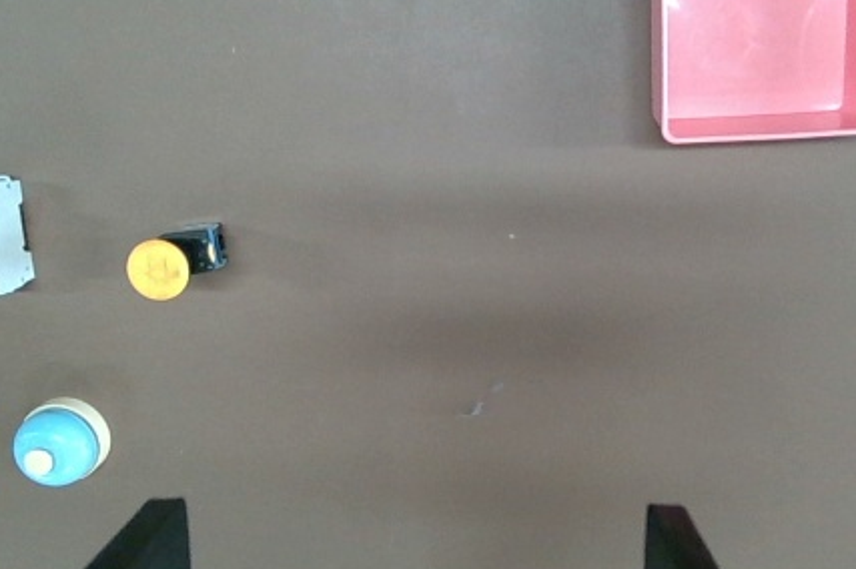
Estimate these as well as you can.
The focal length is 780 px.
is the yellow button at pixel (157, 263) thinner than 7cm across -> yes
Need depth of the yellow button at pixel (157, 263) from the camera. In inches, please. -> about 19.1in
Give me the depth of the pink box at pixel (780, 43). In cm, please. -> about 51.5cm
